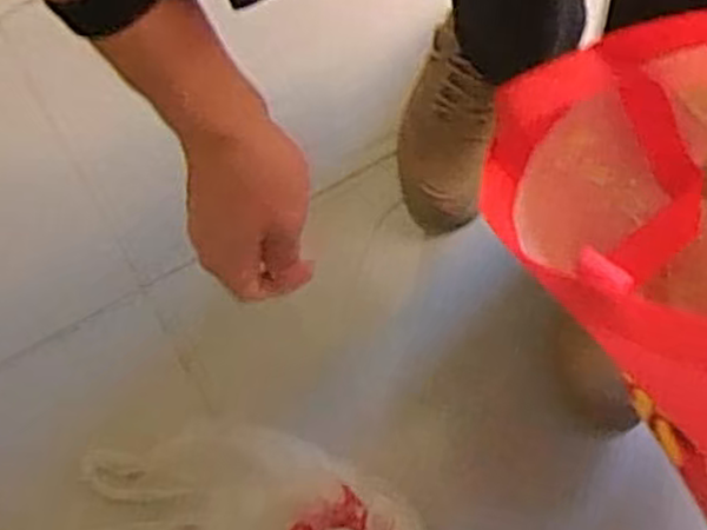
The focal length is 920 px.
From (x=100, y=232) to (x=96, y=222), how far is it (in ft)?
0.042

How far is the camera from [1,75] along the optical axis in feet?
3.248

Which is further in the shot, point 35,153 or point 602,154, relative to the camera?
point 35,153

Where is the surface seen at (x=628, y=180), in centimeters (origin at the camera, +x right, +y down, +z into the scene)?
(15.1, -4.6, 49.1)

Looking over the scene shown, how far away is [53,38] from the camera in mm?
1000

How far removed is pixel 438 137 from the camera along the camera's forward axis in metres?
0.837

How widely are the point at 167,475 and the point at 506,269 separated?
33.9 centimetres

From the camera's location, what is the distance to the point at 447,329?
805mm

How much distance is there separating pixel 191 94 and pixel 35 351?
0.499m

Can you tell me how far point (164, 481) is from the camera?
31.13 inches

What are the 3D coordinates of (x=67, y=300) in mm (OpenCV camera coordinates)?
(-257, 32, 874)

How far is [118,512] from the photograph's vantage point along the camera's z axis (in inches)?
30.71

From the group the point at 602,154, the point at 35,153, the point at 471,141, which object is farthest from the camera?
the point at 35,153

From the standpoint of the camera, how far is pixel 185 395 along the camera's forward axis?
2.702 ft

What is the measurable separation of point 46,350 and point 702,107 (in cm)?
61.7

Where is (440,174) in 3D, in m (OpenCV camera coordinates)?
(0.080, -0.082, 0.831)

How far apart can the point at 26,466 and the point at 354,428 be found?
278mm

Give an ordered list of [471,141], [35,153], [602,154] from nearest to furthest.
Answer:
[602,154]
[471,141]
[35,153]

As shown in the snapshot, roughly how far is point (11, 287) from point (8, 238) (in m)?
0.052

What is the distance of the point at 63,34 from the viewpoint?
100.0cm

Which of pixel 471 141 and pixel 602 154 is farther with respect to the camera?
pixel 471 141

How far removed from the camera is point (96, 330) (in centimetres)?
86.2
